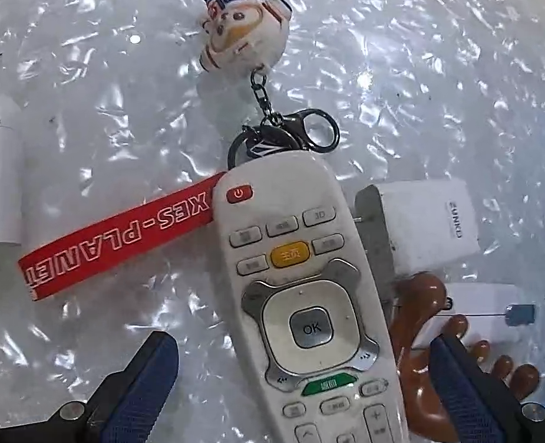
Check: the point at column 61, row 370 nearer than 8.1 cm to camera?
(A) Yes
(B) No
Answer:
(B)
